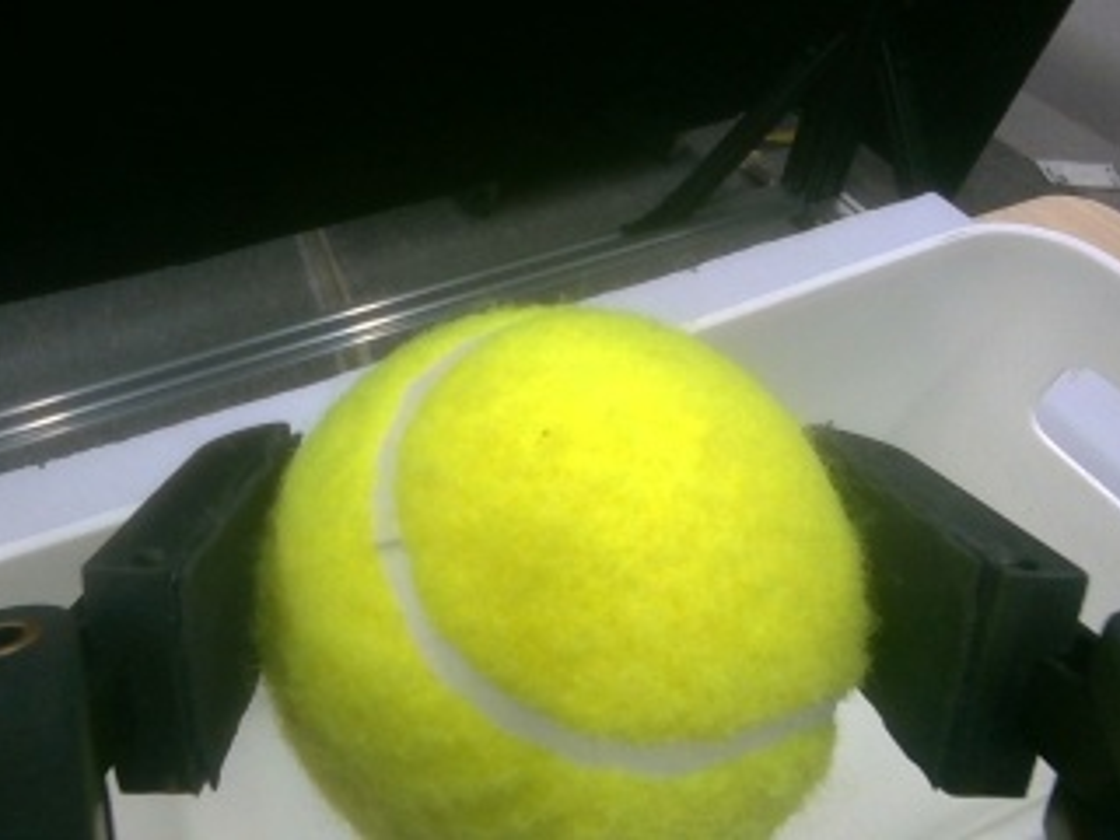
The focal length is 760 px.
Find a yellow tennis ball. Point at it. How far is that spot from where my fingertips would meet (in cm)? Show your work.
Where the fingertips would meet: at (535, 464), depth ≈ 11.2 cm
Yellow tennis ball: at (565, 610), depth ≈ 6.4 cm
Forward = object depth − fingertip depth = 6.4 − 11.2 = -4.8 cm
Right of the fingertips ≈ -0.1 cm
Down from the fingertips ≈ 1.0 cm
Distance = √(forward² + right² + down²) = √((-4.8)² + (-0.1)² + 1.0²) = 4.9 cm
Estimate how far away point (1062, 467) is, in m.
0.178
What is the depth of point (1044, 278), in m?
0.167
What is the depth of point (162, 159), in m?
0.961
